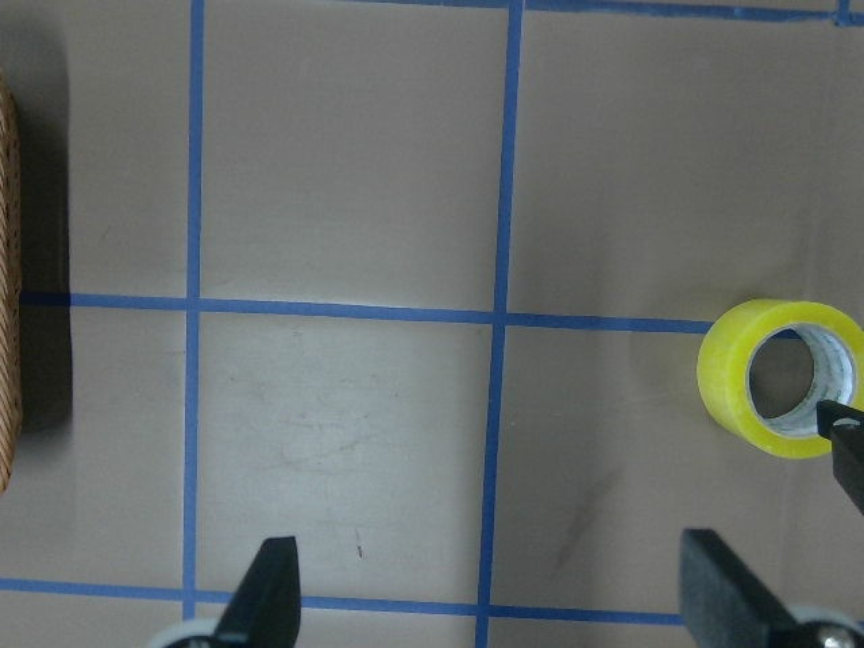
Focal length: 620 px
Q: What's the forward offset of the tape at (832, 338) from the fingertips along the tool axis?
A: About 283 mm
Q: Tell me whether the hand should shift up or down, as the wrist camera sees it, to point at the tape at (832, 338).
A: Up
Q: Looking at the image, is the tape at (832, 338) situated on the gripper's left or right?
A: Right
